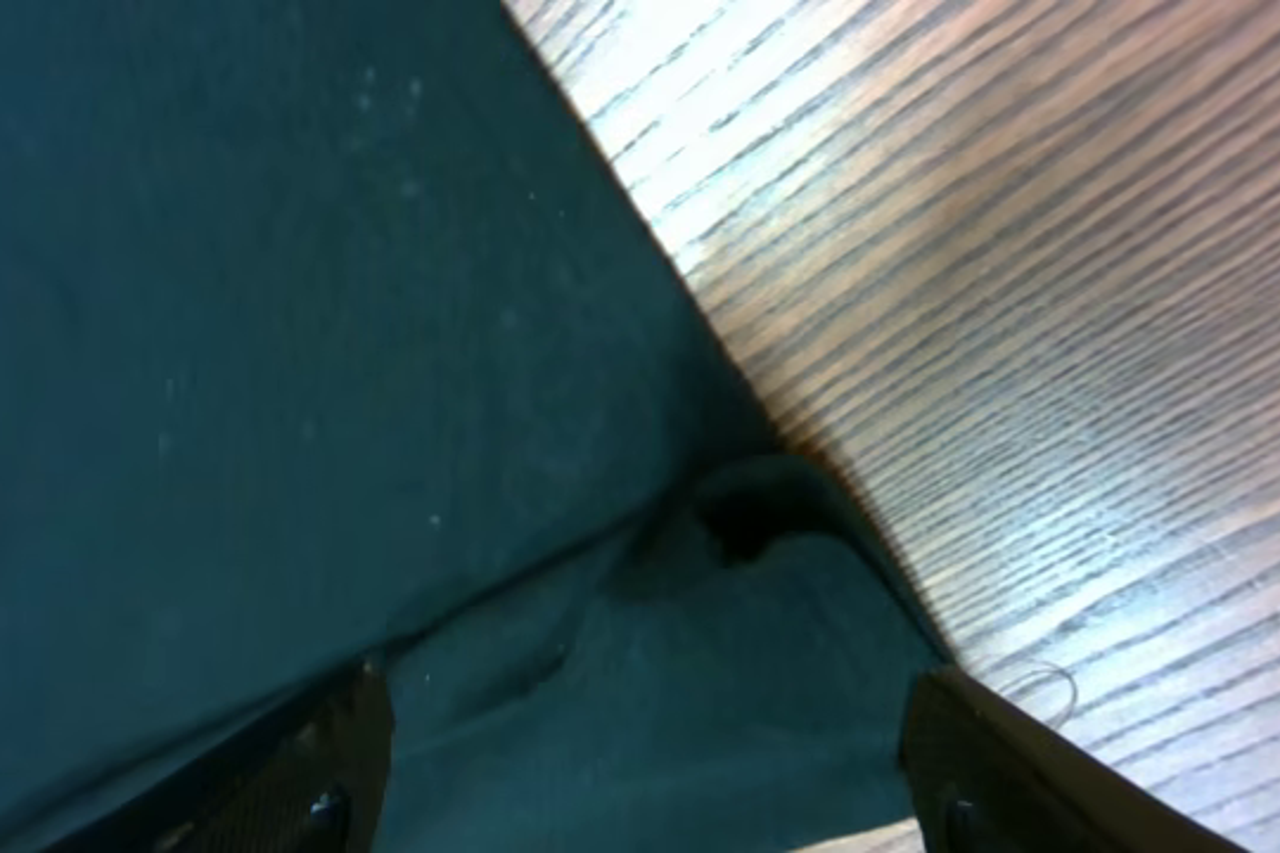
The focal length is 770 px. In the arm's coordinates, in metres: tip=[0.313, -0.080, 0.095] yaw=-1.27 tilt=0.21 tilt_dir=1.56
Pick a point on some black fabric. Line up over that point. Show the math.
Black fabric: at (328, 413)
Going straight down, the gripper lands at: (731, 419)
Error right in the picture: about -0.114 m
Error up in the picture: about -0.009 m
Picture right, in the arm's axes = (cos(yaw), sin(yaw)) = (cos(-1.27), sin(-1.27)) = (0.296, -0.955)
Picture up, in the arm's axes = (-sin(yaw), cos(yaw)) = (0.955, 0.296)
Move = error right * picture right + error up * picture up = -0.114 * (0.296, -0.955) + (-0.009) * (0.955, 0.296) = (-0.042, 0.106) m
New position = tip + move = (0.313, -0.080) + (-0.042, 0.106) = (0.271, 0.026) m
Length of the move = sqrt((-0.042)^2 + 0.106^2) = 0.114 m
Lined up before moving (within 0.02 m)? 0.114 >= 0.02, so no
